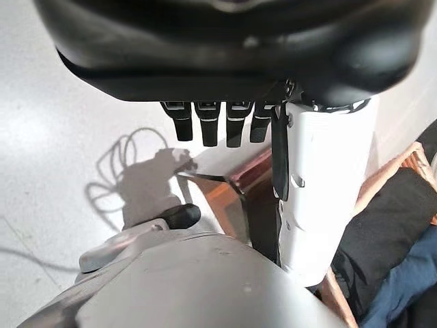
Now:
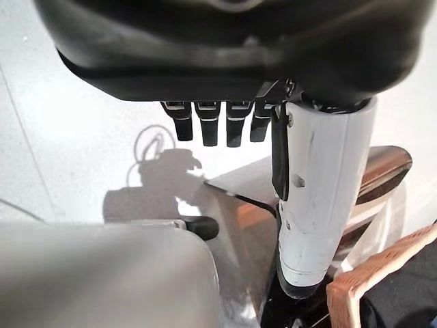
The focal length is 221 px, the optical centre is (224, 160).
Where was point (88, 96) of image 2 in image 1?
[22, 106]
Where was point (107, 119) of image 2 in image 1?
[51, 127]
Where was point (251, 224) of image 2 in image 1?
[231, 201]
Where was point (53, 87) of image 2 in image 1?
out of view
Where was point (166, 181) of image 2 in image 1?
[133, 178]
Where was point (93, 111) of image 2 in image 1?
[33, 122]
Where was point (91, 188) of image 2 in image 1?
[53, 204]
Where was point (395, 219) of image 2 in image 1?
[369, 165]
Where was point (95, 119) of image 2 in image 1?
[37, 129]
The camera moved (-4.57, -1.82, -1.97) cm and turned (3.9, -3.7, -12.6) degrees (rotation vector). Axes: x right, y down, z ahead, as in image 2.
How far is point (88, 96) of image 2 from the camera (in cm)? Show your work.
Match in image 1: (22, 106)
Lens distortion: small
With the camera's turn undone = (22, 106) rotated by (-3.9, 3.7, 12.6) degrees = (64, 86)
Parallax in x = 64 - 88 = -24 px
Pixels from centre = 64 - 224 = -160 px
Depth = (focal length * move right - pixels from centre * move ahead) / parallax = (221 * (-4.57) - (-160) * (-1.97)) / (-24) = (-1009.97 - 315.2) / (-24) = -1325.17 / (-24) = 55.2 cm
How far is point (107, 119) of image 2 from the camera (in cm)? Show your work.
Match in image 1: (51, 127)
Lens distortion: small
With the camera's turn undone = (51, 127) rotated by (-3.9, 3.7, 12.6) degrees = (84, 110)
Parallax in x = 84 - 107 = -23 px
Pixels from centre = 84 - 224 = -140 px
Depth = (focal length * move right - pixels from centre * move ahead) / parallax = (221 * (-4.57) - (-140) * (-1.97)) / (-23) = (-1009.97 - 275.8) / (-23) = -1285.77 / (-23) = 55.9 cm
